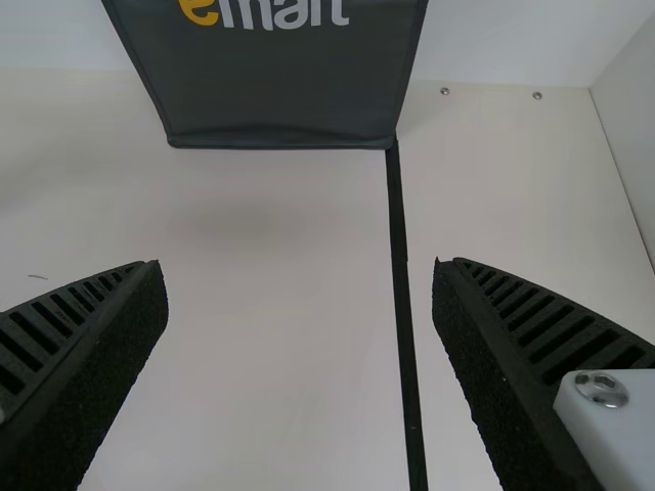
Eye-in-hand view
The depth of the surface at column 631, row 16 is 50.5 centimeters.
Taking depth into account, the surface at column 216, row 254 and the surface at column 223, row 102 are 17.3 centimeters apart.
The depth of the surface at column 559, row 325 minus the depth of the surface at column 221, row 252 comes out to -38.4 centimeters.
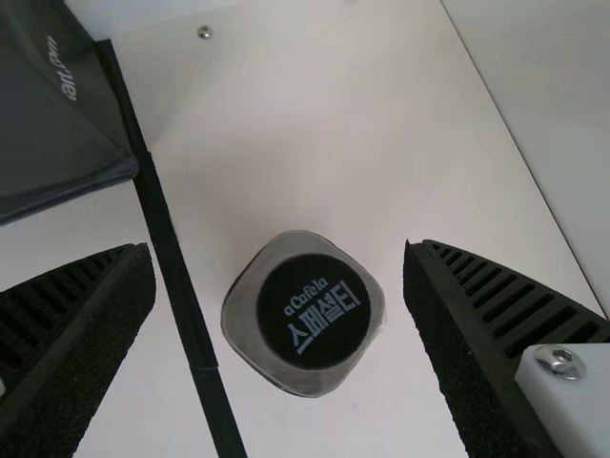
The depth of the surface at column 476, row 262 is 9.7 centimeters.
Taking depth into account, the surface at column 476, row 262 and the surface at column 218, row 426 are 23.6 centimeters apart.
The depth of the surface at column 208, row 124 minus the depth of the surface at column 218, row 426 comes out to 5.0 centimeters.
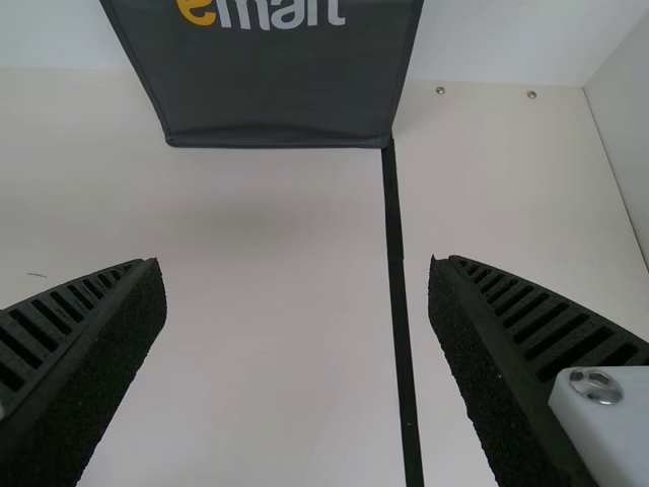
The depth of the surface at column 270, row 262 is 46.1 centimeters.
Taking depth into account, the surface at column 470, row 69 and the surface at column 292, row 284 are 41.1 centimeters apart.
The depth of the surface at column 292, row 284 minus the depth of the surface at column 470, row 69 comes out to -12.8 centimeters.
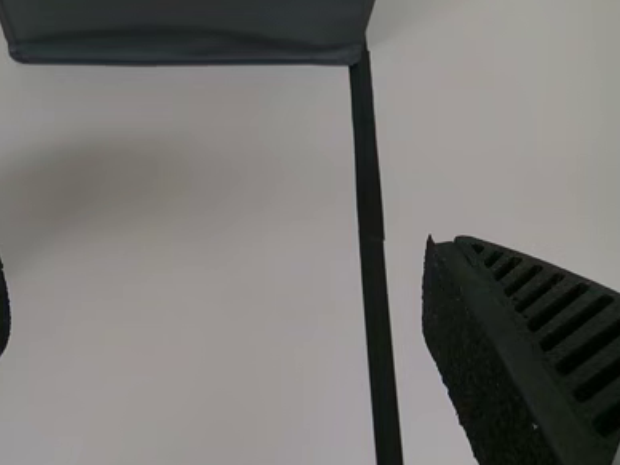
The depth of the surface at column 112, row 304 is 43.1 centimeters.
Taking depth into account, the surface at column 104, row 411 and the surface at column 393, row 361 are 19.7 centimeters apart.
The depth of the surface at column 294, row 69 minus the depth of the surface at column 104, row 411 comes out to 12.8 centimeters.
